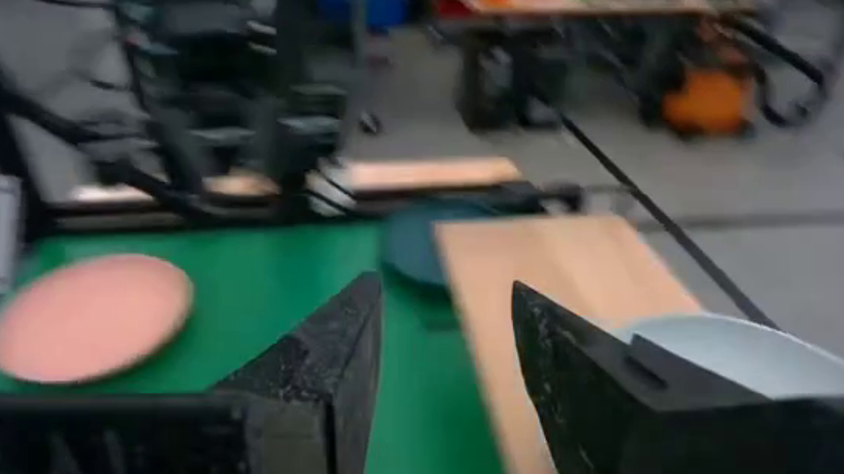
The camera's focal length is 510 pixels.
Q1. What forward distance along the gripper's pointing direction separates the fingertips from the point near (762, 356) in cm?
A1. 14.0 cm.

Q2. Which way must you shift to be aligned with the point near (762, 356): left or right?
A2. Right.

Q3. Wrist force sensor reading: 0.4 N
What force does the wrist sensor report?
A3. 0.4 N

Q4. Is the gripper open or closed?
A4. The gripper is open.

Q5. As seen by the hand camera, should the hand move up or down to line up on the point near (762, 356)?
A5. Down.

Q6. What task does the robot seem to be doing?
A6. It seems to be handling or arranging tableware on a work surface.

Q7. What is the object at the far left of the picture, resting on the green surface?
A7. A pink plate

